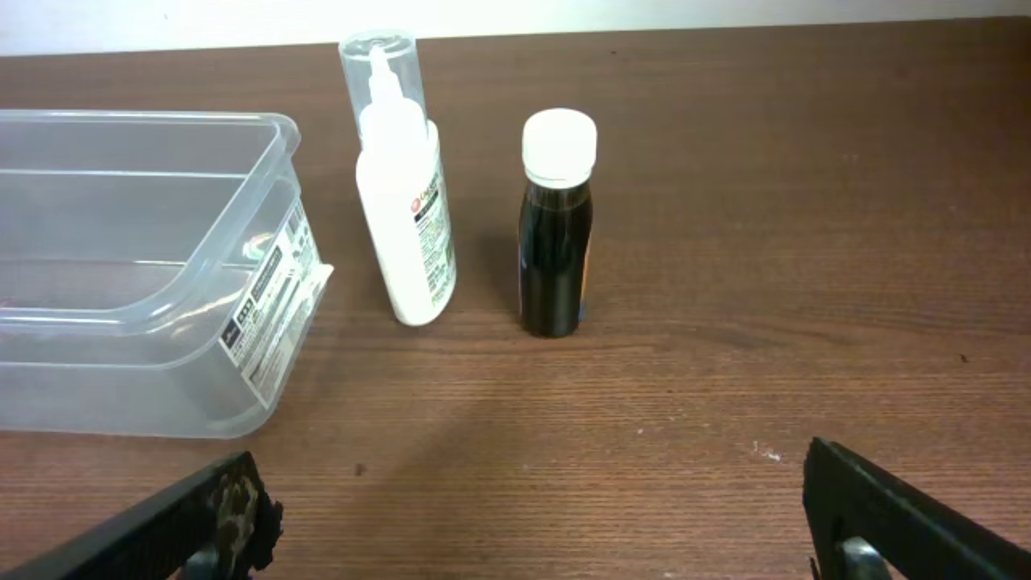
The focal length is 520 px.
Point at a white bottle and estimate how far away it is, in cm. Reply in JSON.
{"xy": [398, 171], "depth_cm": 21.8}
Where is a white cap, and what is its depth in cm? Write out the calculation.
Position in the image: (559, 131)
Opposite edges: (559, 108), (559, 187)
Apparent size = 187 - 108 = 79 px
Actual size: about 3.4 cm
Distance from the camera = focal length * actual size / apparent size = 520 * 3.4 / 79 = 22.4 cm
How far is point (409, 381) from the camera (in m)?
0.27
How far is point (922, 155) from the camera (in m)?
0.38
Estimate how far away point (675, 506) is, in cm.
21.8
